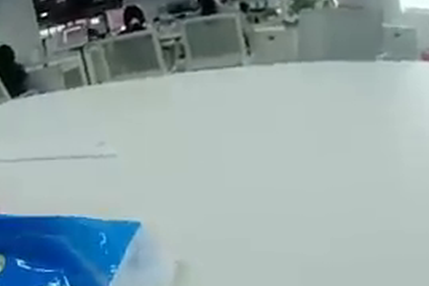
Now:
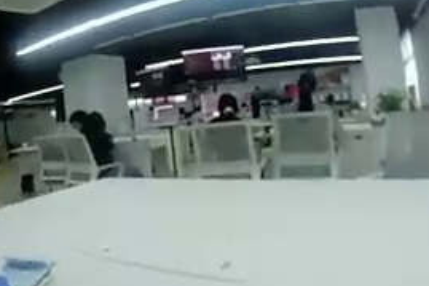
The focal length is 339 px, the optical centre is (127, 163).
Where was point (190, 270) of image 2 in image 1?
[66, 154]
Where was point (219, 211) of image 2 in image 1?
[108, 104]
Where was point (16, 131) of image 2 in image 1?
out of view
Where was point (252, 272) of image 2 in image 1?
[127, 145]
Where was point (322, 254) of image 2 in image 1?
[204, 123]
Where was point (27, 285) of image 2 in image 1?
out of view
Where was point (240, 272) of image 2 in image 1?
[115, 147]
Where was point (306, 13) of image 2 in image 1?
out of view
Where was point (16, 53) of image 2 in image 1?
out of view
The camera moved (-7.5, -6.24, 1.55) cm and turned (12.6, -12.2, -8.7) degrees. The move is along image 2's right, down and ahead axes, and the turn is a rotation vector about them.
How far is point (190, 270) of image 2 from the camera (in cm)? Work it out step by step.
In image 1: (66, 154)
Lens distortion: too large to triangulate
Depth ≈ 43.3 cm
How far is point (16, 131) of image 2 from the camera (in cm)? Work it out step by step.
In image 1: out of view, so can't triangulate
Depth ≈ 521.9 cm
